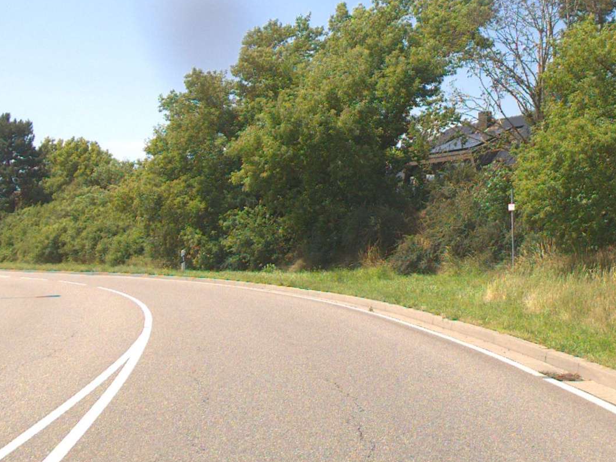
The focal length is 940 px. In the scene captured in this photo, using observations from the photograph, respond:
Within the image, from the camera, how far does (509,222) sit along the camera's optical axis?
2995cm

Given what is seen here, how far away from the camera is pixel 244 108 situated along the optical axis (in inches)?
1822

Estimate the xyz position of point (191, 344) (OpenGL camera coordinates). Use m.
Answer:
(-1.57, -1.45, -12.79)

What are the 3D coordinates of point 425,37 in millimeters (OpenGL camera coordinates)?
(4989, 7834, -39319)

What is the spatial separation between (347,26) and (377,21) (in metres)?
1.32

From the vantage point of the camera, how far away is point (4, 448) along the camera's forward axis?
6.89 meters

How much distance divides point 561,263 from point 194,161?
25304 millimetres

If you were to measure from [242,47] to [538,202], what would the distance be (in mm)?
25505

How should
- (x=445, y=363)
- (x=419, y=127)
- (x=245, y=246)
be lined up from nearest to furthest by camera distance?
(x=445, y=363)
(x=419, y=127)
(x=245, y=246)

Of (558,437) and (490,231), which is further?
(490,231)

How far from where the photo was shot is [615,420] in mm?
7304

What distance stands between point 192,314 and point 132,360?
21.7 feet

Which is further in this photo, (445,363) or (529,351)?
(529,351)

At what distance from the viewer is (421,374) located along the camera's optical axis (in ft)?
32.3

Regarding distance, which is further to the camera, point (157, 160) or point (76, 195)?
point (76, 195)

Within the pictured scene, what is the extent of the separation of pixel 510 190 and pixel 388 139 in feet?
40.6

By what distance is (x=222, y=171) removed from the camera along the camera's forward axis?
46443 millimetres

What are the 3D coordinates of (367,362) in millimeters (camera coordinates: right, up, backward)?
(692, -1472, -10980)

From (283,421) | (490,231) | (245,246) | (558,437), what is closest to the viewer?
(558,437)

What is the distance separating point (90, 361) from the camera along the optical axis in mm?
11392

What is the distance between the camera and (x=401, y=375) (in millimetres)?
9913

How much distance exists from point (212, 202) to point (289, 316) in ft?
94.7

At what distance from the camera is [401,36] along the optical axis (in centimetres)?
3905
